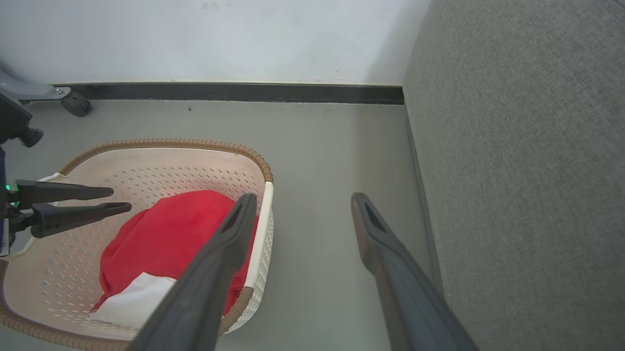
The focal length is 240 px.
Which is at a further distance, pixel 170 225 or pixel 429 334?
pixel 170 225

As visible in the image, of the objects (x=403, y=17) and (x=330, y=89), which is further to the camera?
(x=330, y=89)

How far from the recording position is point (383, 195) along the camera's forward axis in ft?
1.392

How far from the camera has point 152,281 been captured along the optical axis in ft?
0.919

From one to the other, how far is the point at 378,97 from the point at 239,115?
318mm

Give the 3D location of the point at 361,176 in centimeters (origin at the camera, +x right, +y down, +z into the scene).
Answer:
(8.8, -3.4, 44.5)

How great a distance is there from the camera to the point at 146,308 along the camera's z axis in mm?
261

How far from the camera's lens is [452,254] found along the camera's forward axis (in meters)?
0.227

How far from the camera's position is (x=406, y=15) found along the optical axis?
39.1 cm

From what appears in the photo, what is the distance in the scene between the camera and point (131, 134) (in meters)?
0.532

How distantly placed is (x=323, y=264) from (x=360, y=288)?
6.4 centimetres

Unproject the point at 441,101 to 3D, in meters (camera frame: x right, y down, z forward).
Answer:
(0.143, -0.106, 0.265)

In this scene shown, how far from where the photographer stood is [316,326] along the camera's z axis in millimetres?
329

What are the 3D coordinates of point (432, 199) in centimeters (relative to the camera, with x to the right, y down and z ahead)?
(13.8, 0.5, 27.7)

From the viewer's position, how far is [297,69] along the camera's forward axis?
1.627 feet

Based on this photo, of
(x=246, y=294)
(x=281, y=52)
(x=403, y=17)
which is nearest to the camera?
(x=246, y=294)

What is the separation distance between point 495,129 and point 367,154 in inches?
11.66

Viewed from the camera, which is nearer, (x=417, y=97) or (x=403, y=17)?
(x=417, y=97)

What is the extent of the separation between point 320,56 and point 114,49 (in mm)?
454

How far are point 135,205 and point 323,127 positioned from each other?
38.3 cm

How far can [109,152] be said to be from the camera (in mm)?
321

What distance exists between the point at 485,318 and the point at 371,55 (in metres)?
0.460

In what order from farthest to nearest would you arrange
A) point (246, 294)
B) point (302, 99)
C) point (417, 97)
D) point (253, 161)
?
point (302, 99) > point (417, 97) > point (253, 161) > point (246, 294)
